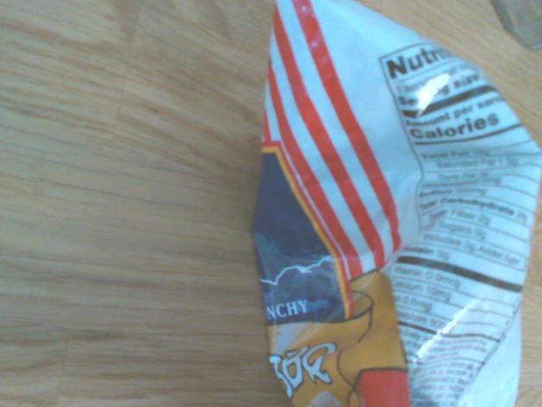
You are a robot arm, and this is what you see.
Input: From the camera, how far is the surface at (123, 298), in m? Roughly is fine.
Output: I'd estimate 0.14 metres.
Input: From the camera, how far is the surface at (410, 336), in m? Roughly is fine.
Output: I'd estimate 0.11 metres.
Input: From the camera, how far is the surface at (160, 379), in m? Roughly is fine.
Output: I'd estimate 0.15 metres.
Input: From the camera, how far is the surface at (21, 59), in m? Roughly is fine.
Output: I'd estimate 0.14 metres.
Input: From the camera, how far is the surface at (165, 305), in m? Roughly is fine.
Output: I'd estimate 0.15 metres.
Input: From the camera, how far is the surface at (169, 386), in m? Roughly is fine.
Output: I'd estimate 0.15 metres.
